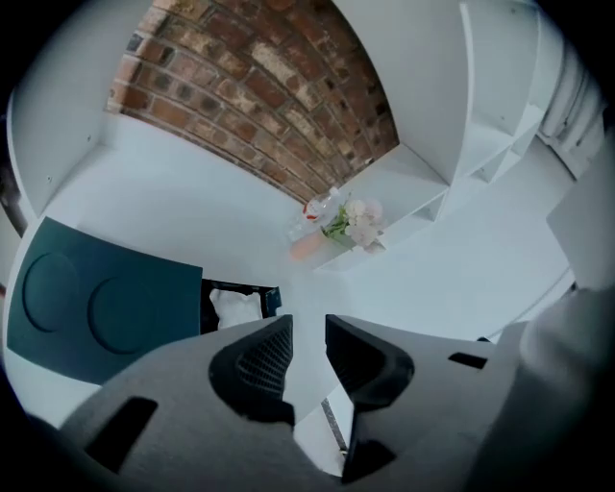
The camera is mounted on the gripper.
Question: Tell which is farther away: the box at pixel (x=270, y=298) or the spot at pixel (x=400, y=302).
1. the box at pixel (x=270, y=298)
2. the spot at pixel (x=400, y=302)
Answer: 2

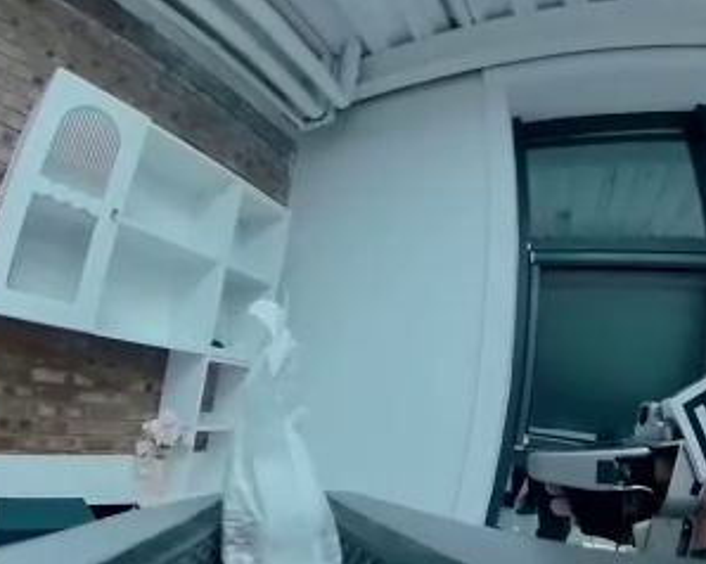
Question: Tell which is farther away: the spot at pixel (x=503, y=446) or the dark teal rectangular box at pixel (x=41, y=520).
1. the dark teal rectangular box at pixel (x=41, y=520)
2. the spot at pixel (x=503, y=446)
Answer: 2

